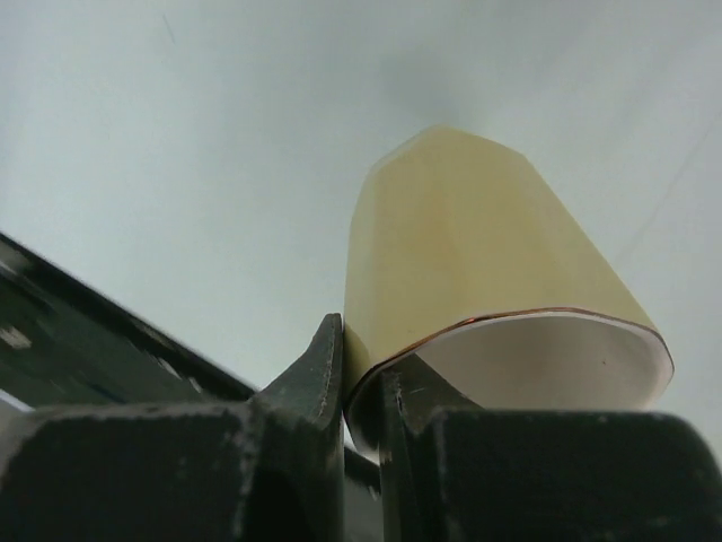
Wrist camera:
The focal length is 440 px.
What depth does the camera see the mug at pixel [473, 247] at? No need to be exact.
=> about 11 cm
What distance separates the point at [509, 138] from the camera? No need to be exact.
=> about 28 cm
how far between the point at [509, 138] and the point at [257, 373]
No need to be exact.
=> about 26 cm
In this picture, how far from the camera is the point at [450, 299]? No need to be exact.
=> about 10 cm
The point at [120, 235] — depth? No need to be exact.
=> about 34 cm
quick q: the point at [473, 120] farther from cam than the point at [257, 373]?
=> nope
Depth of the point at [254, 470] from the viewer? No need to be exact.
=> about 4 cm
